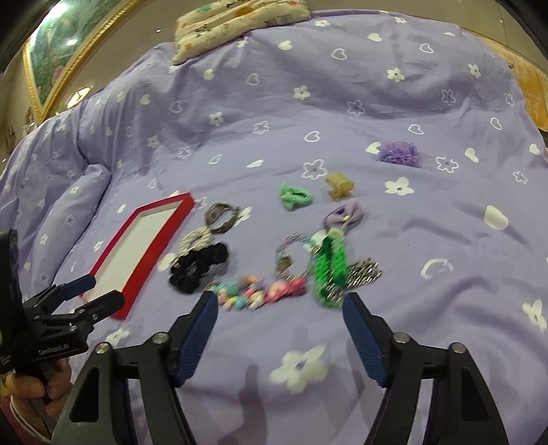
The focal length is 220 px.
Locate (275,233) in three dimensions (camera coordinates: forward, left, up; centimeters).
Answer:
(28.9, -0.2, -1.4)

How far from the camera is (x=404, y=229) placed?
0.222 m

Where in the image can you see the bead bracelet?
[257, 293]

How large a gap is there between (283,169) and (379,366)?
0.365 meters

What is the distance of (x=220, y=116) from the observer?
55.8 cm

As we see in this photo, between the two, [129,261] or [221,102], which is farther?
[221,102]

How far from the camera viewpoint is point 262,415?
113mm

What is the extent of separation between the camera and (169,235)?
370 mm

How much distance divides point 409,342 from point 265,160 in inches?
17.08

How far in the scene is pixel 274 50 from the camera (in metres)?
0.457

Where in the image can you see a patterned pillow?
[238,19]

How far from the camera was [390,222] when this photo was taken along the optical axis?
23.5 centimetres

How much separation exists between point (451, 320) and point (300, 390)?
0.441ft

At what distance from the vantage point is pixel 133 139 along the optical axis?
0.618 m

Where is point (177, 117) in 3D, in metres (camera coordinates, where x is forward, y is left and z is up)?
(0.565, 0.293, 0.323)

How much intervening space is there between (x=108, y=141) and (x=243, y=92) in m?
0.599

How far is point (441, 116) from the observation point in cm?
35.2

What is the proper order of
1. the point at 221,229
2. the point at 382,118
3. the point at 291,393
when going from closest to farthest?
the point at 291,393 < the point at 221,229 < the point at 382,118

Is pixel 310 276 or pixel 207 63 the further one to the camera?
pixel 207 63
